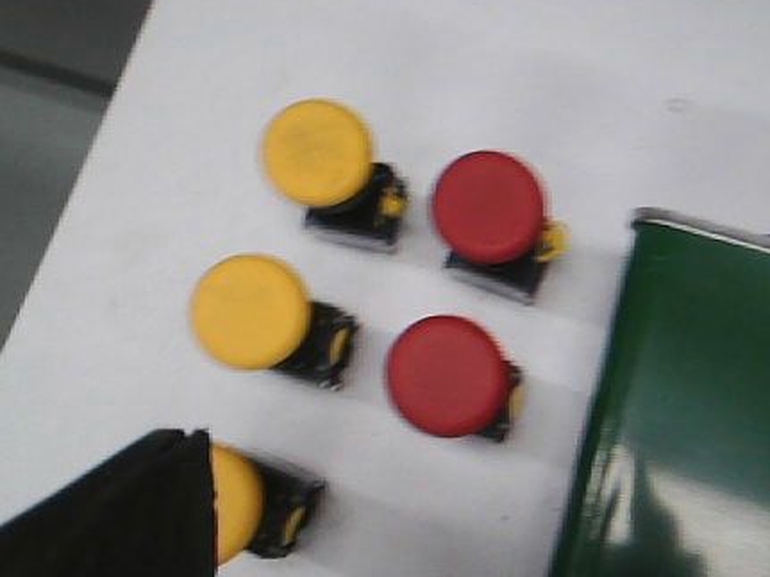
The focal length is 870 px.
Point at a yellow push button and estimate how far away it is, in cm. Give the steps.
Pixel: (238, 485)
Edge pixels: (236, 453), (241, 549)
Apparent span = √((241 - 236)² + (549 - 453)²) = 96 px
Physical span ≈ 2.8 cm
Depth = focal length × physical span / apparent span = 870 × 2.8 / 96 = 25.4 cm
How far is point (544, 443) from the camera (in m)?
0.33
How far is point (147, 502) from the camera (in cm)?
8.4
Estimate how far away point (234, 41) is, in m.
0.38
